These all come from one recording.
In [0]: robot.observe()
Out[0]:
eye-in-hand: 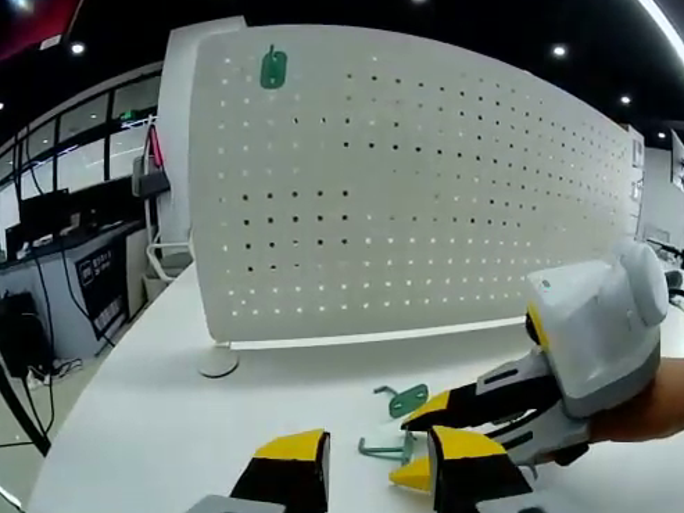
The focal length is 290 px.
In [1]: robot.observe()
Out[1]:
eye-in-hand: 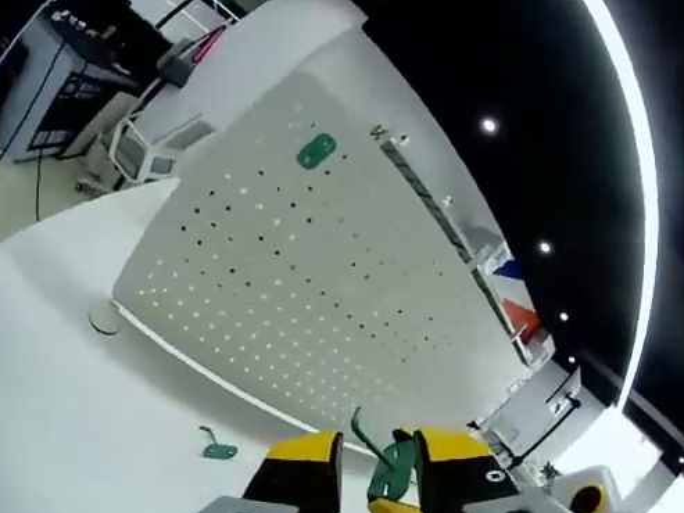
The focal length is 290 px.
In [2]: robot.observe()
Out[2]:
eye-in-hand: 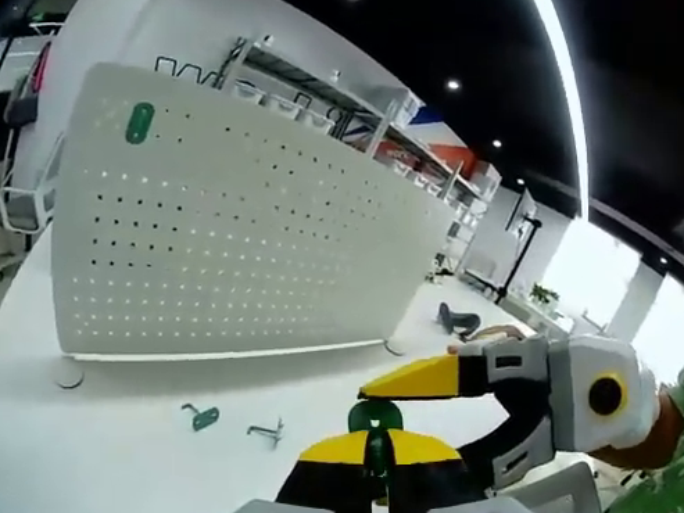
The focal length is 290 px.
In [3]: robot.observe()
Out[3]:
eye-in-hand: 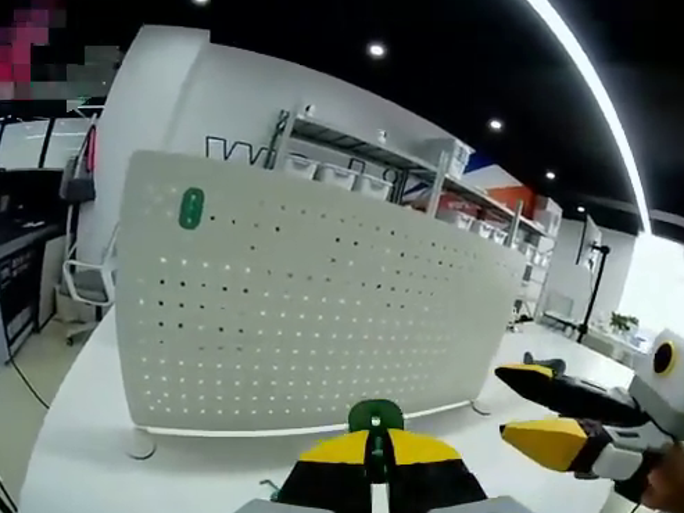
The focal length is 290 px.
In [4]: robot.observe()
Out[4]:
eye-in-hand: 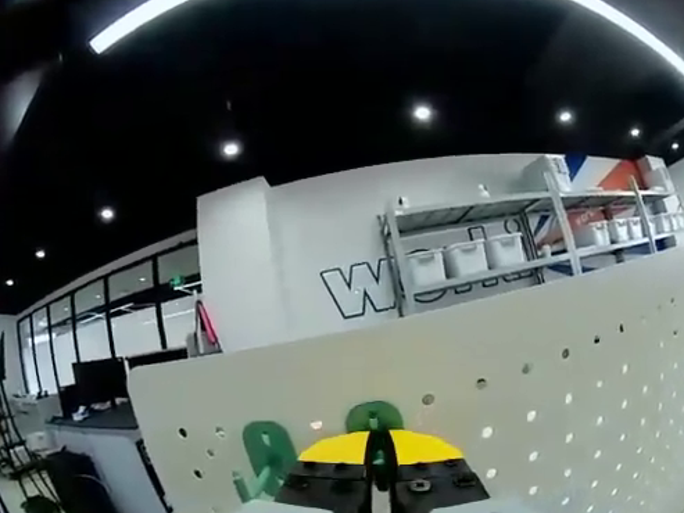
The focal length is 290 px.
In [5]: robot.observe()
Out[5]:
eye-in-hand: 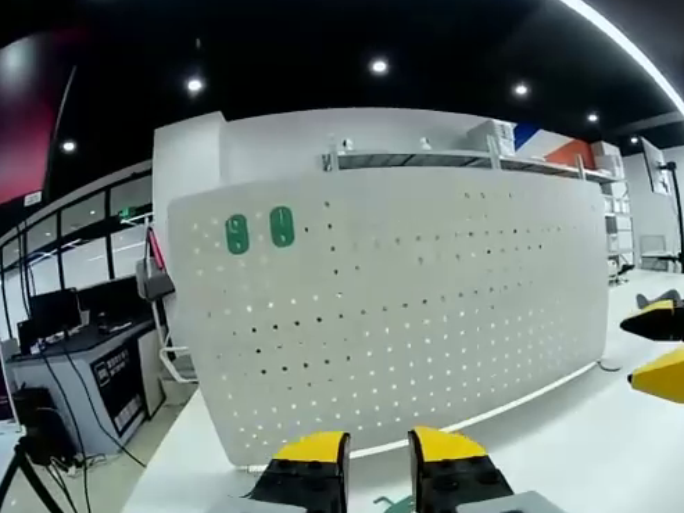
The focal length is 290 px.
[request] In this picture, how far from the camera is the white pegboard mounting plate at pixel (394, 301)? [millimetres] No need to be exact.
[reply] approx. 340 mm
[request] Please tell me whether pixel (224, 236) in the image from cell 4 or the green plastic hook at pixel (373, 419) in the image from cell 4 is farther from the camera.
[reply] pixel (224, 236) in the image from cell 4
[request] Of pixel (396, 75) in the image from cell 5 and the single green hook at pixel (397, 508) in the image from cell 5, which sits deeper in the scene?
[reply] pixel (396, 75) in the image from cell 5
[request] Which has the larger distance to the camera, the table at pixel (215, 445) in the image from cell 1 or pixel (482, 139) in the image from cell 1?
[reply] pixel (482, 139) in the image from cell 1
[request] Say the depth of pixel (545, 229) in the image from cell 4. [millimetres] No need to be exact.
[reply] approx. 2528 mm
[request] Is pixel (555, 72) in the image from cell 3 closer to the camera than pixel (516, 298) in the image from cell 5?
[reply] no
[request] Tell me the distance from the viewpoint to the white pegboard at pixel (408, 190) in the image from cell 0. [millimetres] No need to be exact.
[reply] approx. 308 mm
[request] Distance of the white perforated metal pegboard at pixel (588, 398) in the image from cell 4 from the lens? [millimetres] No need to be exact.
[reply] approx. 104 mm
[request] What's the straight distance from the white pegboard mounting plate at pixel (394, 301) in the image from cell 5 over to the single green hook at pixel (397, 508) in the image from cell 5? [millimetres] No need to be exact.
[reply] approx. 237 mm
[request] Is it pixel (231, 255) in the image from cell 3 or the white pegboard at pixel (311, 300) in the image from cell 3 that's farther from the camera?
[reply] the white pegboard at pixel (311, 300) in the image from cell 3
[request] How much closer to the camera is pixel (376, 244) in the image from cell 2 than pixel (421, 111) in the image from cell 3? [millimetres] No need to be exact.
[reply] 2576 mm
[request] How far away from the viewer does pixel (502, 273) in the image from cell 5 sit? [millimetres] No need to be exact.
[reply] approx. 360 mm
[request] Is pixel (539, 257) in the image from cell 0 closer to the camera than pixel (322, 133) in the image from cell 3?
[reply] yes
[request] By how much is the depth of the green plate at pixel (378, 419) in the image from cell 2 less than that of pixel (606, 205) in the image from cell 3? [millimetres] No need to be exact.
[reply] 3326 mm
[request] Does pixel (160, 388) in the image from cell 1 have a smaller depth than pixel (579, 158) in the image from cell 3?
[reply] yes
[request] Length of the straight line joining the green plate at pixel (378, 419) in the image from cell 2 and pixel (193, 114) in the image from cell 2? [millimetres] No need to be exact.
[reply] approx. 329 mm
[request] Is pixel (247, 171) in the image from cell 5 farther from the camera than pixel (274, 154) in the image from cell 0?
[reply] yes
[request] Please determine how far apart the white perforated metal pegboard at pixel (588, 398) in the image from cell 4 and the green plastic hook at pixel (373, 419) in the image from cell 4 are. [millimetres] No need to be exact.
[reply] approx. 123 mm
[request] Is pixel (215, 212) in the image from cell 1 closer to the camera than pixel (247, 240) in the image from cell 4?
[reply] yes
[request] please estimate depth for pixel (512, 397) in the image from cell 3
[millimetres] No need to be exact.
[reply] approx. 633 mm
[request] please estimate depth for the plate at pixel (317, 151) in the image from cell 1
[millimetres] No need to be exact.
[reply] approx. 307 mm
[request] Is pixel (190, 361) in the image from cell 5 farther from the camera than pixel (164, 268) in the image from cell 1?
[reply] yes
